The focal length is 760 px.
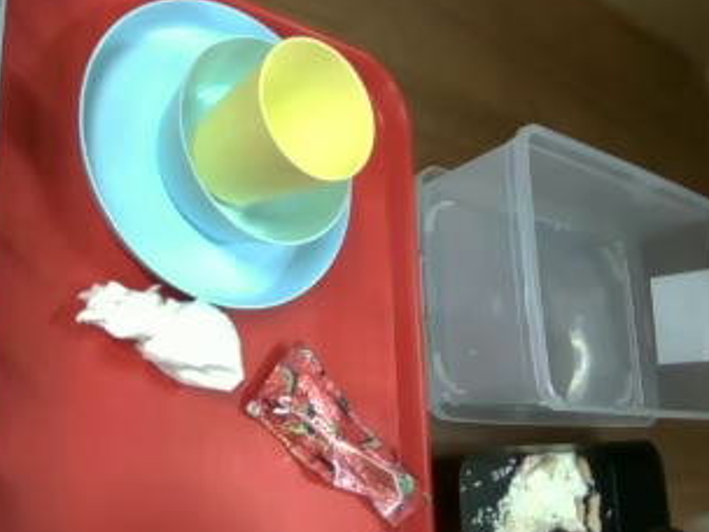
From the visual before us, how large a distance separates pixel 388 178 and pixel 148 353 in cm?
23.9

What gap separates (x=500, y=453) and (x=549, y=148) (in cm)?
21.9

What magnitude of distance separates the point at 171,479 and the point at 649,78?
73.2 cm

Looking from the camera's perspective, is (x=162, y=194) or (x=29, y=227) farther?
(x=162, y=194)

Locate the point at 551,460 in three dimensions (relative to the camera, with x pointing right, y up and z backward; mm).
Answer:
(152, -153, -606)

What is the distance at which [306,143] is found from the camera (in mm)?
385

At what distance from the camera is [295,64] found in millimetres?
381

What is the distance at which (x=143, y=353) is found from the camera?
384mm

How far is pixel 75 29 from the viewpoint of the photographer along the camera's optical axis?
0.403 meters

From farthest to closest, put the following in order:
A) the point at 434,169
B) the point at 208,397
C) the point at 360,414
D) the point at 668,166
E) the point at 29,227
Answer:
1. the point at 668,166
2. the point at 434,169
3. the point at 360,414
4. the point at 208,397
5. the point at 29,227

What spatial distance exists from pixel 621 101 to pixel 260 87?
0.578 metres

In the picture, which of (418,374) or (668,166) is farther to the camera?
(668,166)

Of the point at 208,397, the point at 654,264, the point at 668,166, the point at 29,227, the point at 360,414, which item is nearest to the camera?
the point at 29,227

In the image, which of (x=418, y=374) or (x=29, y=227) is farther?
(x=418, y=374)

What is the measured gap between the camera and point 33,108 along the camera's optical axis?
0.376 meters

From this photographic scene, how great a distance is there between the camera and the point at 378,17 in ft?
1.912

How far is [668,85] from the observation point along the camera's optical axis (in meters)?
0.919

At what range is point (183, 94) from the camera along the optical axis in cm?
38.7

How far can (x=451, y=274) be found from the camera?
546 mm

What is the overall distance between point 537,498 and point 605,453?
99 millimetres

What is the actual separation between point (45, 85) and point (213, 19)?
0.374 feet

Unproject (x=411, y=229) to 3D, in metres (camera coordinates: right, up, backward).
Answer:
(0.038, 0.025, -0.539)

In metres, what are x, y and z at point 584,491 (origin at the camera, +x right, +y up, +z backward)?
(0.184, -0.183, -0.628)
